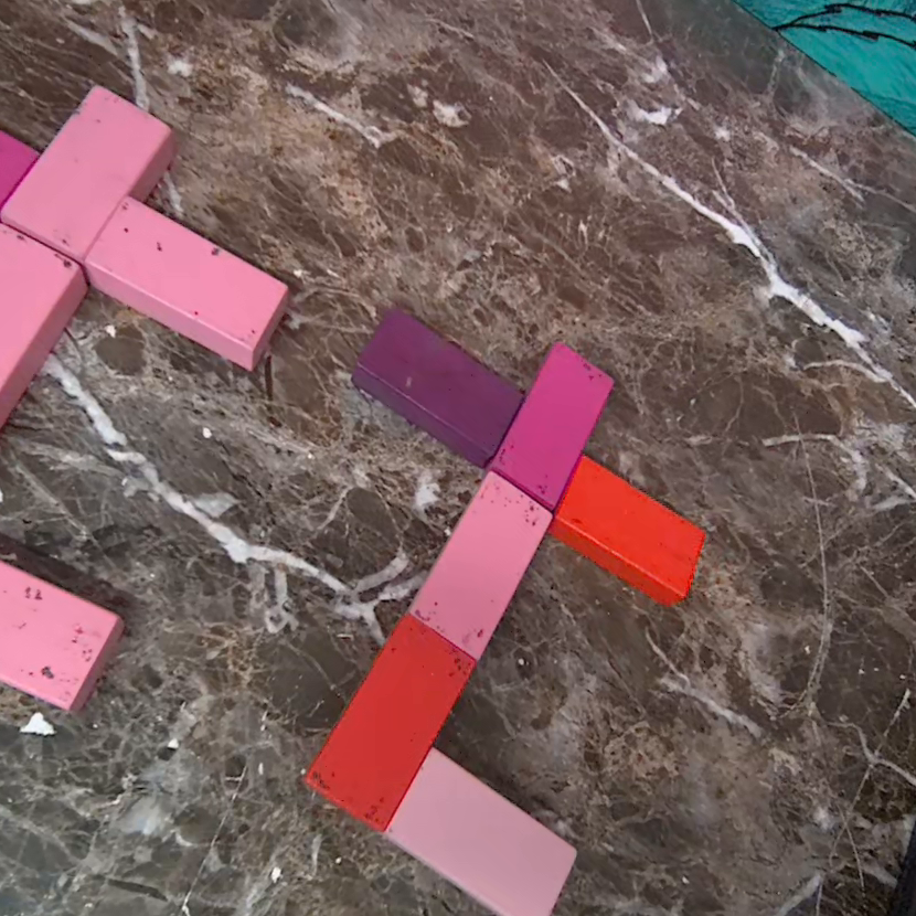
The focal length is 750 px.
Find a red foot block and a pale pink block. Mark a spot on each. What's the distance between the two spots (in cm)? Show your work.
Red foot block: at (366, 763), depth ≈ 23.8 cm
Pale pink block: at (462, 828), depth ≈ 24.1 cm
Difference in the image plane ≈ 3.7 cm
Depth difference = 24.1 − 23.8 = 0.3 cm
Straight-line distance = √(difference in the image plane² + depth difference²) = √(3.7² + 0.3²) = 3.7 cm
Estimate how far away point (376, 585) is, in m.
0.268
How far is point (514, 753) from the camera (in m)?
0.269
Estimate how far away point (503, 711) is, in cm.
27.2
